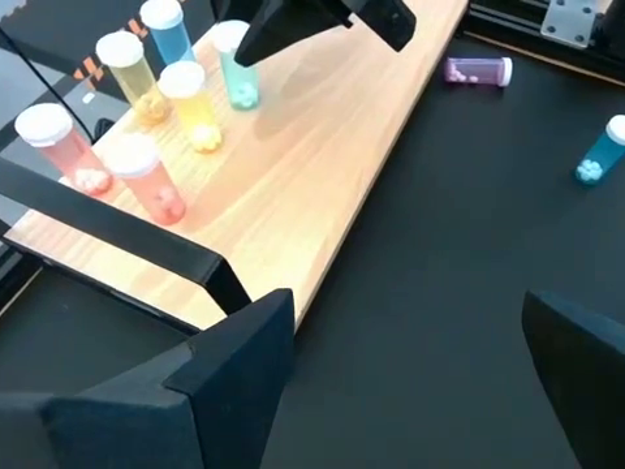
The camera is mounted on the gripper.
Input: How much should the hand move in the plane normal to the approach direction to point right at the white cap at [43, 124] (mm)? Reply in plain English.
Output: It needs 195 mm left and 36 mm up.
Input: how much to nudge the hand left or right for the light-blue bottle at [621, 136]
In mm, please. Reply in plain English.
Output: 187 mm right, roughly.
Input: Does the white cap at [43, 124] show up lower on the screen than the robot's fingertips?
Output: No.
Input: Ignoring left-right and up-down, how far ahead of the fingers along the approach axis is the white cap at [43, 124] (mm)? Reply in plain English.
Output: Close to 146 mm.
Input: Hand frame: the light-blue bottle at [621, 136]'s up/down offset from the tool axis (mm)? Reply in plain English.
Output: The light-blue bottle at [621, 136] is 19 mm up.
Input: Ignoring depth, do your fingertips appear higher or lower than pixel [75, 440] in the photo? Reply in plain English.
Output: In the photo, the fingertips appear higher than pixel [75, 440].
